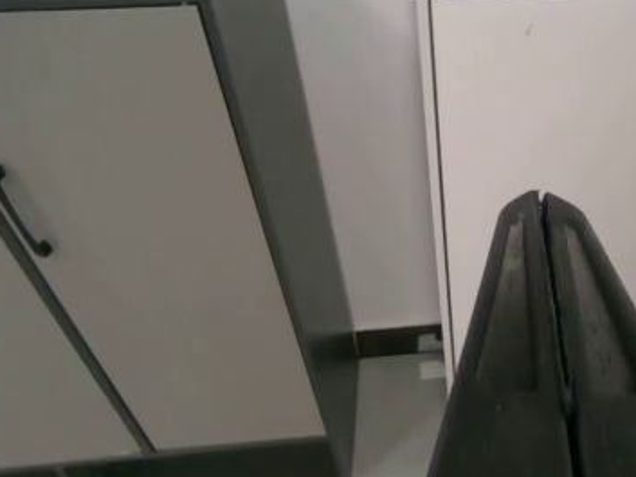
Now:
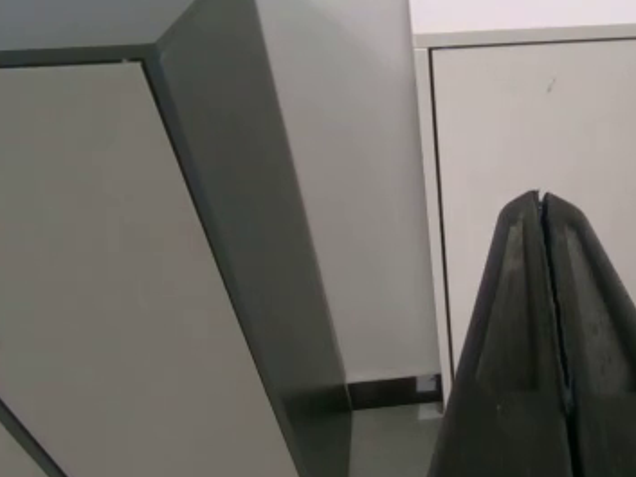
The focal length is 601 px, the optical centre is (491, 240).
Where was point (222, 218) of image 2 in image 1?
[256, 145]
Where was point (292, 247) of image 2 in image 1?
[309, 192]
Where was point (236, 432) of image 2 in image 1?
[261, 348]
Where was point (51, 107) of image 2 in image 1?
[125, 42]
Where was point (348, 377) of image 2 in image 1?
[356, 325]
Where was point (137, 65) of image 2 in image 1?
[194, 8]
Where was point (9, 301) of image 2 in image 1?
[78, 216]
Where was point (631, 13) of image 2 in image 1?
out of view
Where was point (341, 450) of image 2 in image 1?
[349, 389]
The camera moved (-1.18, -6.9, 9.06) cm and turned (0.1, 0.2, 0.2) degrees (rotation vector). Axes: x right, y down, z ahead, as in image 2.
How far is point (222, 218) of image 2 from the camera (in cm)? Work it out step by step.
Same point in image 1: (256, 145)
Lens distortion: small
Corrected for the turn = (256, 145) rotated by (-0.1, -0.2, -0.2) degrees = (253, 147)
Shift in y = 147 - 218 = -71 px
Pixels from centre = 147 - 240 = -93 px
Depth = (focal length · move down - pixels from centre · move ahead) / shift = (601 · (-6.9) - (-93) · 9.06) / (-71) = (-4146.9 - (-842.58)) / (-71) = -3304.32 / (-71) = 46.5 cm
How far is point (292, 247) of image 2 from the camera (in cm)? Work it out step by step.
Same point in image 1: (309, 192)
Lens distortion: small
Corrected for the turn = (309, 192) rotated by (-0.1, -0.2, -0.2) degrees = (307, 194)
Shift in y = 194 - 247 = -53 px
Pixels from centre = 194 - 240 = -46 px
Depth = (focal length · move down - pixels from centre · move ahead) / shift = (601 · (-6.9) - (-46) · 9.06) / (-53) = (-4146.9 - (-416.76)) / (-53) = -3730.14 / (-53) = 70.4 cm
